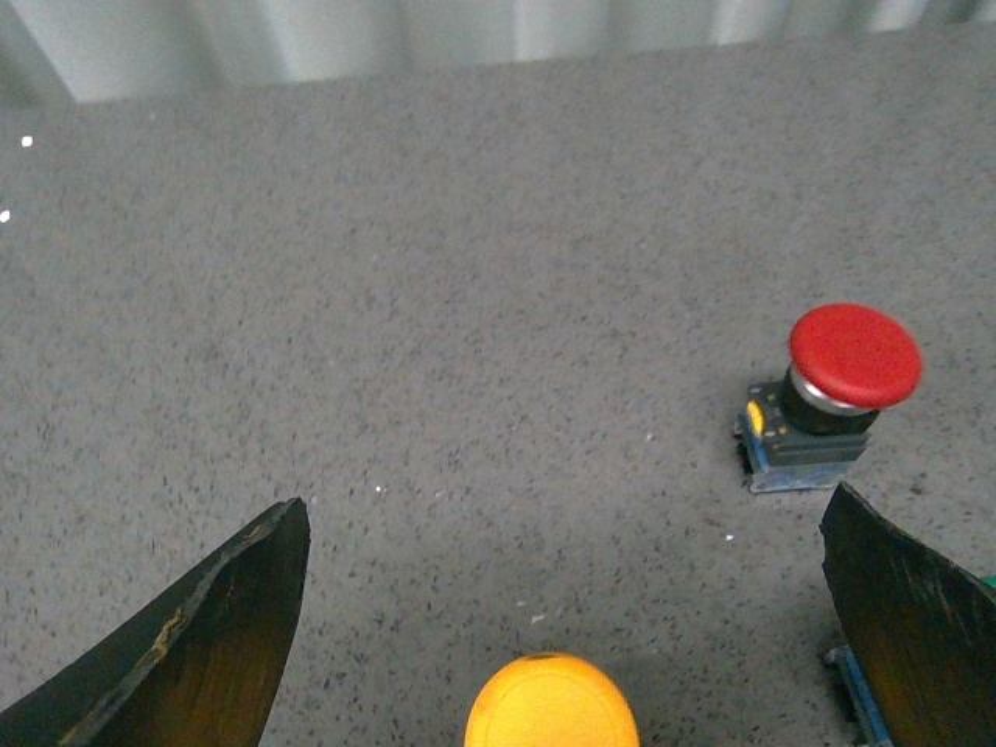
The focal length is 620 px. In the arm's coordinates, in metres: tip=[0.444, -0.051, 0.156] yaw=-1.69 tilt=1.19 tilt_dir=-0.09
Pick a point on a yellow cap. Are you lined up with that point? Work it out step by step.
Yellow cap: pixel (548, 699)
Spot straight below the gripper: (539, 691)
Gap right in the image ≈ 0.000 m
Gap up in the image ≈ -0.017 m
Image right, in the arm's axes = (cos(yaw), sin(yaw)) = (cos(-1.69), sin(-1.69)) = (-0.119, -0.993)
Image up, in the arm's axes = (-sin(yaw), cos(yaw)) = (0.993, -0.119)
Move = gap right × image right + gap up × image up = 0.000 × (-0.119, -0.993) + (-0.017) × (0.993, -0.119) = (-0.017, 0.002) m
Target = tip + move = (0.444, -0.051) + (-0.017, 0.002) = (0.427, -0.049) m
Distance to move = √((-0.017)² + 0.002²) = 0.017 m
Lined up (within 0.02 m)? 0.017 < 0.02, so yes
